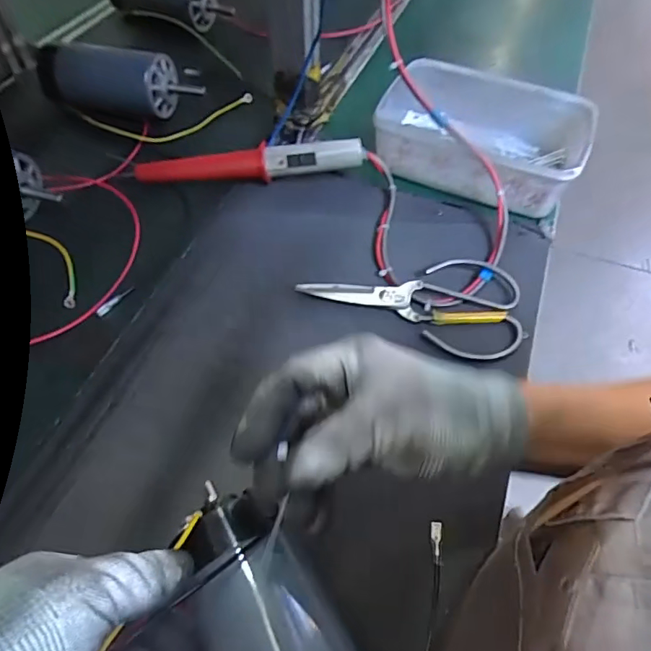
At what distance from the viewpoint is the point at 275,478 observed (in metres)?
0.249

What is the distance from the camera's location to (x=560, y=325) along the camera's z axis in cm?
132.2

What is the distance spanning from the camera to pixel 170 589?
0.227m

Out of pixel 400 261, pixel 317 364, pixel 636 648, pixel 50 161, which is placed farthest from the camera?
pixel 50 161

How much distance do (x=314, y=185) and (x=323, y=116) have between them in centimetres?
14.3

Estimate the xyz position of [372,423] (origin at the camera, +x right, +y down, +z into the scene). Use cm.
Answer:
(2.3, 4.9, 25.1)

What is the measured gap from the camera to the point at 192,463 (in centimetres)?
38.5

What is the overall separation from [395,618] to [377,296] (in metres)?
0.258

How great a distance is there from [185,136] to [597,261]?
1.344m

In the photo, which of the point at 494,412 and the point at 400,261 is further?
the point at 400,261

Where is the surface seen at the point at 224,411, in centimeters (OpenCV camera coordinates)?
(-8.2, 7.0, 40.7)

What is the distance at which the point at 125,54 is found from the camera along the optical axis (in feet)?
2.088

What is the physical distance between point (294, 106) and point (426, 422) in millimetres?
454

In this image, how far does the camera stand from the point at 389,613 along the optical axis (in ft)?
1.048

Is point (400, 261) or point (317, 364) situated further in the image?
point (400, 261)

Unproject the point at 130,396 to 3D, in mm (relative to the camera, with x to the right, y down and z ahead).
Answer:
(-161, 59, 413)

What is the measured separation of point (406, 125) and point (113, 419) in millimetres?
482

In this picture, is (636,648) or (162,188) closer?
(636,648)

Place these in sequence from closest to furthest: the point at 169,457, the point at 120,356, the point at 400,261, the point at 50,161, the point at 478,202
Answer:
the point at 169,457
the point at 120,356
the point at 400,261
the point at 478,202
the point at 50,161

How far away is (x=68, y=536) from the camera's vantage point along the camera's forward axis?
0.352 meters

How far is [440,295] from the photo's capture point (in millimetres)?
472

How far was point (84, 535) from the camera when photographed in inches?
13.91

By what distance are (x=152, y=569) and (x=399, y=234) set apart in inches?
15.34
